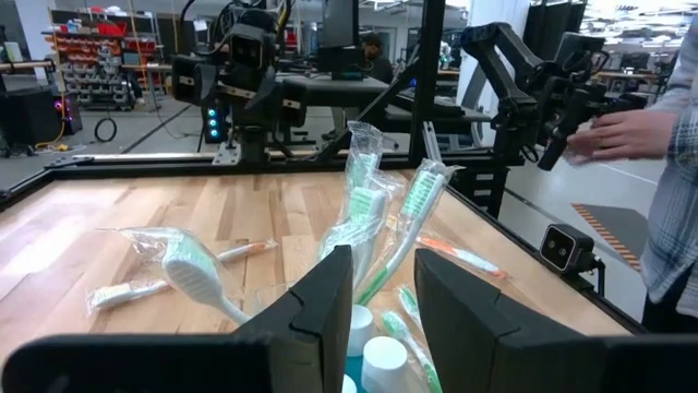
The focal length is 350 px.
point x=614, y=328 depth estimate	11.6 inches
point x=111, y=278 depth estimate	12.1 inches
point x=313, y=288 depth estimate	3.0 inches
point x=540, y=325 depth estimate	2.4 inches
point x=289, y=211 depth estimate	16.9 inches
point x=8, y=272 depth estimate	12.0 inches
